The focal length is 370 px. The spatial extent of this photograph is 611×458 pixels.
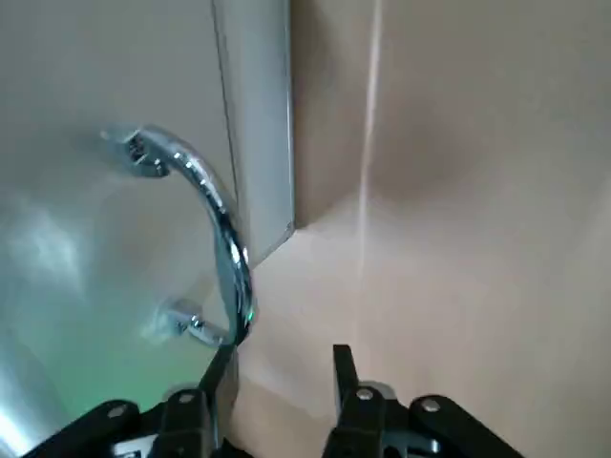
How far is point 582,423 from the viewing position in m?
0.320

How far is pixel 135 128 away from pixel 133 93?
18 mm

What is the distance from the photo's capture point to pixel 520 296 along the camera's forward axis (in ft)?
0.971

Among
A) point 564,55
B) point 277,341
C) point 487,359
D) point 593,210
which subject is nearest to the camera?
point 564,55

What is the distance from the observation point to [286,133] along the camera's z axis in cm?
32.6

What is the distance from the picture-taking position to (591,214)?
24.1 cm

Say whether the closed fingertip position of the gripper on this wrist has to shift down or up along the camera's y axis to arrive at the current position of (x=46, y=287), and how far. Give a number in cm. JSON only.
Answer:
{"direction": "up", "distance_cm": 3.0}

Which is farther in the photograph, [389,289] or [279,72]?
[389,289]

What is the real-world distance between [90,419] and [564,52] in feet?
0.920

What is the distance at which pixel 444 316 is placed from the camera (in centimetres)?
34.7

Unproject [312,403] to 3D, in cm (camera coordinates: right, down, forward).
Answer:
(0.9, 26.0, 55.5)

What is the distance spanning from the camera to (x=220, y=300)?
0.269 metres

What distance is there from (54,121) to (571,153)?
285 mm

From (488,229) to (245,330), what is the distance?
20.4 cm

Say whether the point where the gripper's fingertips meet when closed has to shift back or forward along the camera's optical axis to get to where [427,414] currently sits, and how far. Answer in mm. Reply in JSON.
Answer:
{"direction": "back", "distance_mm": 58}

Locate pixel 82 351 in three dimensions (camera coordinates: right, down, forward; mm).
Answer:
(-108, 59, 177)

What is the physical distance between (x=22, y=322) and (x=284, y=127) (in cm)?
23.6

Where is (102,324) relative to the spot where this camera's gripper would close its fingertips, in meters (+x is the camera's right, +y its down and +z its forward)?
(-0.098, -0.005, 0.036)

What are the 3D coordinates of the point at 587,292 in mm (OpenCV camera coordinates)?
(204, 45, 266)

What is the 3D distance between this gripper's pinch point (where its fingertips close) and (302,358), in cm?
37.9

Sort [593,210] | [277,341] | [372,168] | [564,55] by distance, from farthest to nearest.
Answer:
[277,341]
[372,168]
[593,210]
[564,55]

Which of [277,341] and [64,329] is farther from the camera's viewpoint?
[277,341]

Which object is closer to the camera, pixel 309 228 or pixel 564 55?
pixel 564 55

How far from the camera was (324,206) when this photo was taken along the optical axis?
0.363 meters

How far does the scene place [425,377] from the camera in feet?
1.308

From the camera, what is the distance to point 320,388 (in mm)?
525

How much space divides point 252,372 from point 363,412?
0.562 meters
